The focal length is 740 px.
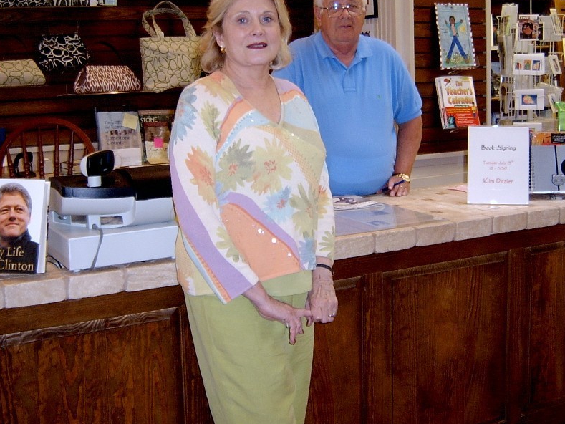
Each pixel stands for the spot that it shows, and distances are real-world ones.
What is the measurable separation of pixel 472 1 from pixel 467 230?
2887 mm

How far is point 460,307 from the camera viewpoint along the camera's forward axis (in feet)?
8.63

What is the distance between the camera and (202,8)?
5061 millimetres

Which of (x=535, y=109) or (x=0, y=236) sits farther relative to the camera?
(x=535, y=109)

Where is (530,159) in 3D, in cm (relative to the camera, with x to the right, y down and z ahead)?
(99, -21, 291)

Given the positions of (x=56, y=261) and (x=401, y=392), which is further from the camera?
(x=401, y=392)

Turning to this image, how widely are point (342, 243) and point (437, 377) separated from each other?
67cm

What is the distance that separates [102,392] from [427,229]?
1.16m

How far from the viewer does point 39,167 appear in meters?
4.41

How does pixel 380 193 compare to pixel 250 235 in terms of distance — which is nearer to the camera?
pixel 250 235

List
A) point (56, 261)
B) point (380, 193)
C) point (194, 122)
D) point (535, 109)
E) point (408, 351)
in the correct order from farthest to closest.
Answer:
point (535, 109), point (380, 193), point (408, 351), point (56, 261), point (194, 122)

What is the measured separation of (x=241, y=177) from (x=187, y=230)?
0.18m

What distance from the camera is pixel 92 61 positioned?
478cm

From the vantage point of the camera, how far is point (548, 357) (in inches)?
113

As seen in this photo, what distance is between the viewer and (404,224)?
8.24 ft

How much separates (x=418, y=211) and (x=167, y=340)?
110 cm

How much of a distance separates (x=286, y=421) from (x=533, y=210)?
1353 millimetres

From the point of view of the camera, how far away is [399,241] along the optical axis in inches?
95.9

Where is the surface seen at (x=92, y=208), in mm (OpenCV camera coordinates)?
(-501, -9, 1961)

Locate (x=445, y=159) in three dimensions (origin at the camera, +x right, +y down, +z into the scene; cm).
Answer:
(114, -37, 513)

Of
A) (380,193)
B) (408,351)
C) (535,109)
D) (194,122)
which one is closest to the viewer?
(194,122)

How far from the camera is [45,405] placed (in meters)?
1.98

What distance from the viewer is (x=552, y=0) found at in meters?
6.25
